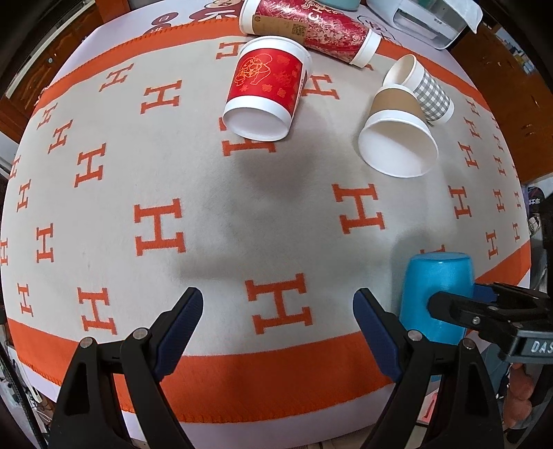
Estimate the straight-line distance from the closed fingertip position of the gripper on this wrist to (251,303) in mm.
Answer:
40

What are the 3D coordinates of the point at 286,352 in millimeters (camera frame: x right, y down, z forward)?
(9, 98, 158)

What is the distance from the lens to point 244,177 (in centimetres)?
17.4

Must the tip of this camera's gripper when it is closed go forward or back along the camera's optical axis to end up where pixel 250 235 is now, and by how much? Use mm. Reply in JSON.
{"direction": "forward", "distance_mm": 37}

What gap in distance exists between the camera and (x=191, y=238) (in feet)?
0.531

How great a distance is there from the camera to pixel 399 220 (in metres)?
0.187

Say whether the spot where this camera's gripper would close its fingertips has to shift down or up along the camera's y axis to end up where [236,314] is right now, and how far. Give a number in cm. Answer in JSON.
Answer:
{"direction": "down", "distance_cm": 2.9}

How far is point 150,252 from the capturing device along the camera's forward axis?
0.156 metres

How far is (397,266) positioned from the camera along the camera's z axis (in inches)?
7.09

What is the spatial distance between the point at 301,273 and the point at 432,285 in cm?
10.7

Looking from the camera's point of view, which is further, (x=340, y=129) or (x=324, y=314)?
(x=340, y=129)

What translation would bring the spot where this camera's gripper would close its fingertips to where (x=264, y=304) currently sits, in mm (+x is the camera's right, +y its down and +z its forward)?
(-8, 20, 31)

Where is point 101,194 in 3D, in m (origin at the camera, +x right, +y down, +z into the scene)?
(-0.171, -0.039, 0.155)

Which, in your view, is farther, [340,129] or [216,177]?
[340,129]

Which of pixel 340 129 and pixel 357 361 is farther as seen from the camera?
pixel 340 129

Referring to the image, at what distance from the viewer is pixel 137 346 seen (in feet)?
0.198

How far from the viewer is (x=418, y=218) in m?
0.191

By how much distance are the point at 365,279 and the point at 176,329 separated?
15.6 centimetres

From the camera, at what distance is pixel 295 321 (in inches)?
6.41

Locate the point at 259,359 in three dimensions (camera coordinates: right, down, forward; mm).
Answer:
(-13, 104, 155)

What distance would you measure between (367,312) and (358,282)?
3.22 inches

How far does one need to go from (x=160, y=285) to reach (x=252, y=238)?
0.087 m

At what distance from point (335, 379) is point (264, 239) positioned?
14.6 centimetres

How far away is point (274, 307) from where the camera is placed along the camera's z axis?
0.162 m

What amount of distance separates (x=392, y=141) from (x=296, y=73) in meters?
0.103
